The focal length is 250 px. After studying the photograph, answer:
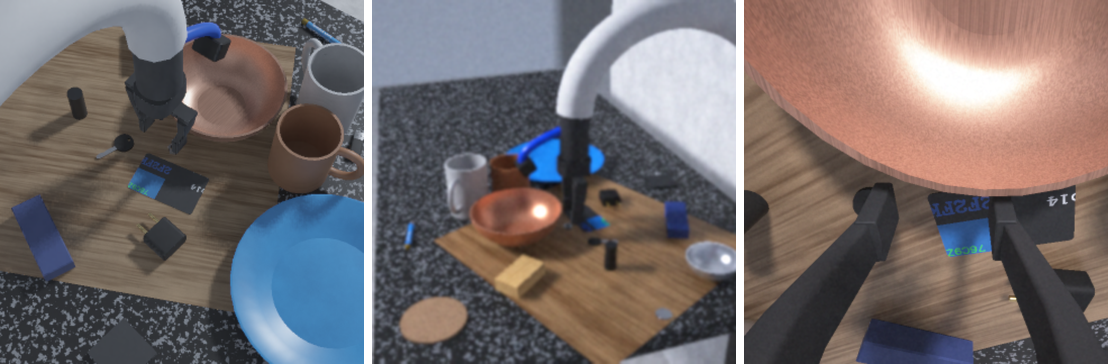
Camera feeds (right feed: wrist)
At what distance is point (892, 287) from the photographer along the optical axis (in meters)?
0.203

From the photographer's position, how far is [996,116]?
0.101 meters

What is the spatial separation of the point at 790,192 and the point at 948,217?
0.309 ft

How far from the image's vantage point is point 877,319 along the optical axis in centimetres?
22.7

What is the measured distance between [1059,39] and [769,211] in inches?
7.27

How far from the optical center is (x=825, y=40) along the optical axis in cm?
9.2

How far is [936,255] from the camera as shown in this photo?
0.177 m

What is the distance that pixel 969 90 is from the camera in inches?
4.13

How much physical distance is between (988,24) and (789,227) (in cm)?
16.6

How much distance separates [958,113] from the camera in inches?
4.07

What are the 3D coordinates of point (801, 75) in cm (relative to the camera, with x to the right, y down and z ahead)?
(-3.7, -3.3, 8.5)

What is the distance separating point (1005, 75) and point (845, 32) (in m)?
0.062

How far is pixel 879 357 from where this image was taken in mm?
222

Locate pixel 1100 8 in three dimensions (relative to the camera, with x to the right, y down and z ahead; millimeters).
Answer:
(66, -65, 84)

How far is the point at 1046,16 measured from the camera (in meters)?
0.092

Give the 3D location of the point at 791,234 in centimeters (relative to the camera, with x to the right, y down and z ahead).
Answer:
(-8.5, 3.4, 18.4)
